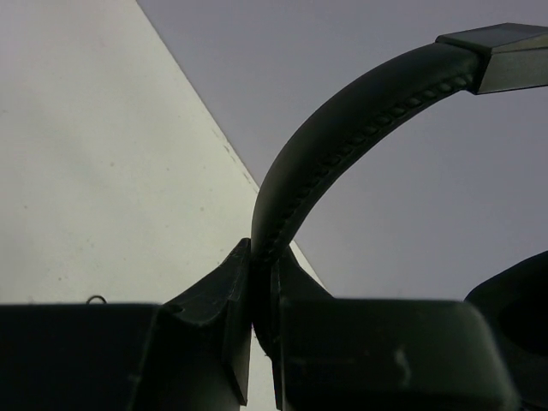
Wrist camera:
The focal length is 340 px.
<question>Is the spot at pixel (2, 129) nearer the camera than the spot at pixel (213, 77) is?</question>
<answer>yes</answer>
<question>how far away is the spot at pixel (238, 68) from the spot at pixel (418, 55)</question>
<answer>about 21.9 inches</answer>
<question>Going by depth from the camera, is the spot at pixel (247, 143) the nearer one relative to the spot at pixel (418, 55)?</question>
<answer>no</answer>
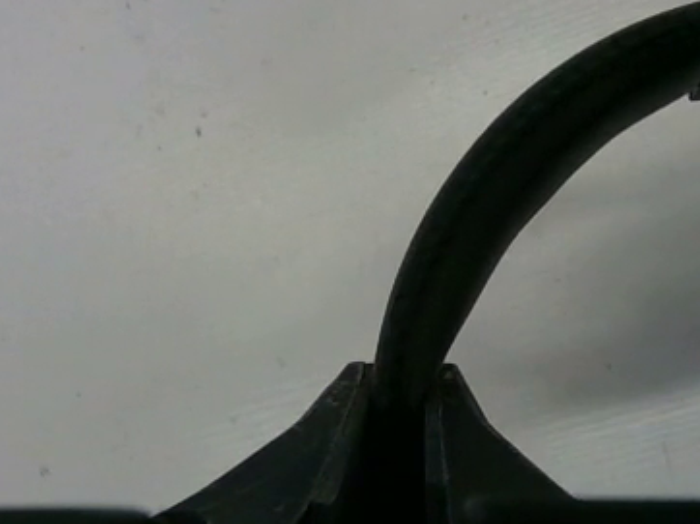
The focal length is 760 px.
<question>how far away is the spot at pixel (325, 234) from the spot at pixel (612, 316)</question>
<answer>about 4.9 inches</answer>
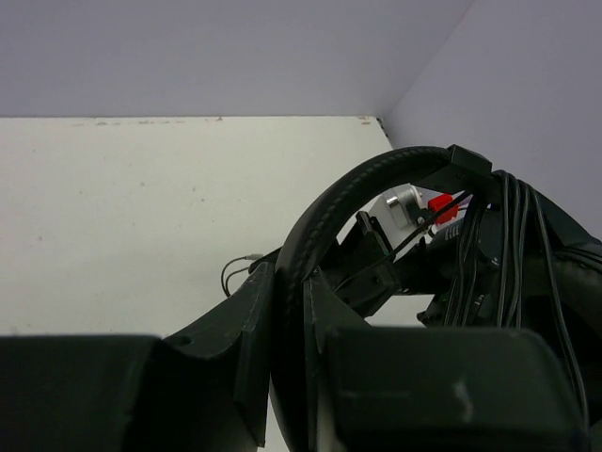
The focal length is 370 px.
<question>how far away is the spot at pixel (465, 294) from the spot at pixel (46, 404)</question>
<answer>about 7.5 inches</answer>
